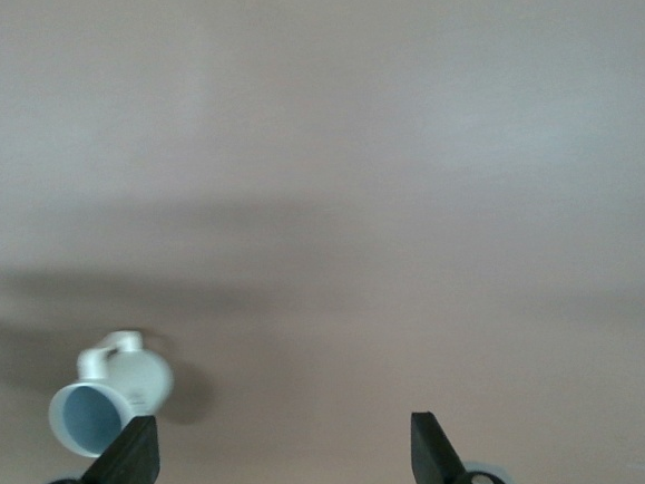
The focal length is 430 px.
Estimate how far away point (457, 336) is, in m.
0.46
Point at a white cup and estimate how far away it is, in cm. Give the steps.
Pixel: (125, 383)
Endpoints: (53, 431), (155, 354)
Size in the image = √((155 − 53)² + (431 − 354)²) = 128 px
True size ≈ 13.2 cm
Distance from the camera = focal length × true size / size in the image = 430 × 13.2 / 128 = 44.3 cm
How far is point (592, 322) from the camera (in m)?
0.44
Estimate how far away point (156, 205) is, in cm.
46.6
